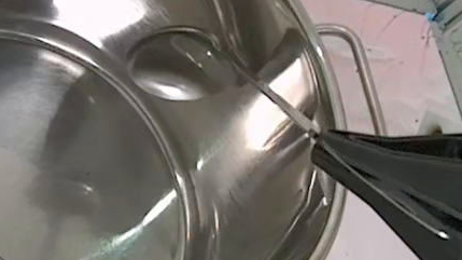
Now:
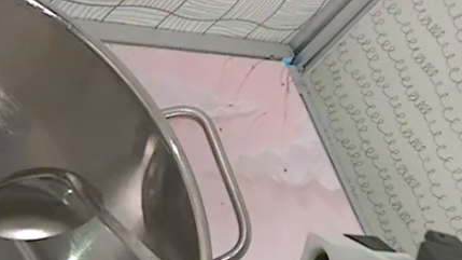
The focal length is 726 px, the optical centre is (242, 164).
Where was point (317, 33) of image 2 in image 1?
out of view
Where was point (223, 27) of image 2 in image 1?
out of view
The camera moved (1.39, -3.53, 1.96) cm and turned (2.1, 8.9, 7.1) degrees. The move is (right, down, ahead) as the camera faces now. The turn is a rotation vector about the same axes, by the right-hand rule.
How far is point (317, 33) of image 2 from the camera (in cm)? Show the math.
Match in image 1: out of view, so can't triangulate
Depth: about 91.3 cm
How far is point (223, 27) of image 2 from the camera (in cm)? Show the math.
Match in image 1: out of view, so can't triangulate
Depth: about 83.2 cm
